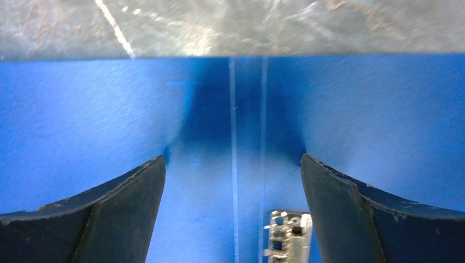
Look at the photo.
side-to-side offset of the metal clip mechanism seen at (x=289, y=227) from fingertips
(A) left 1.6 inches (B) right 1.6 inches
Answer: B
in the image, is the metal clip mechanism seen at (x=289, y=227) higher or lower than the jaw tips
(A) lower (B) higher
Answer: A
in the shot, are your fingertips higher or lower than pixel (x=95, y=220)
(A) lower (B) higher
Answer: B
